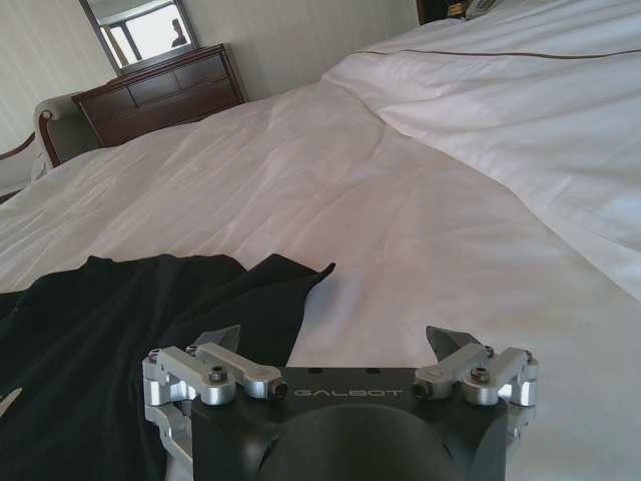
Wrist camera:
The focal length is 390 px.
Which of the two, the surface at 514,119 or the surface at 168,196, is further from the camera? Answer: The surface at 168,196.
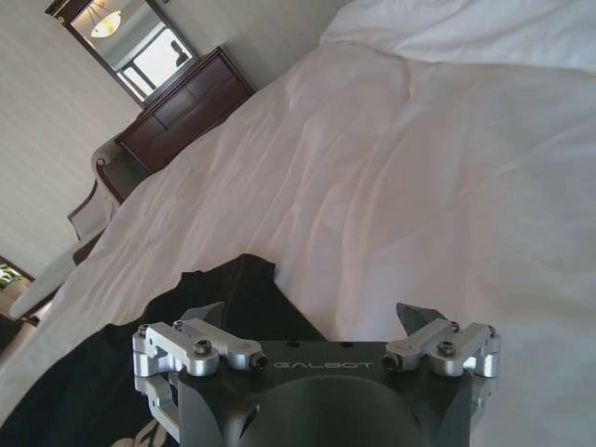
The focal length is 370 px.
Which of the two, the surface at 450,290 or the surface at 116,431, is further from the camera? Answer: The surface at 116,431.
